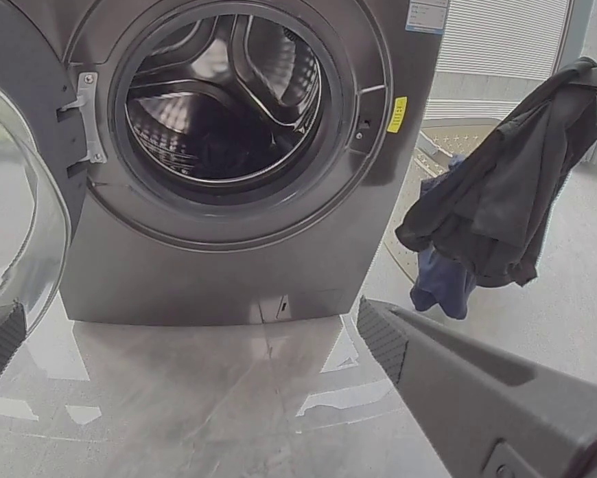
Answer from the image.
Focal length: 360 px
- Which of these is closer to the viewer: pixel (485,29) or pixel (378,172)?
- Pixel (378,172).
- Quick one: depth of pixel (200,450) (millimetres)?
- 563 millimetres.
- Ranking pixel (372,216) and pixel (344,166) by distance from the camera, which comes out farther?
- Pixel (372,216).
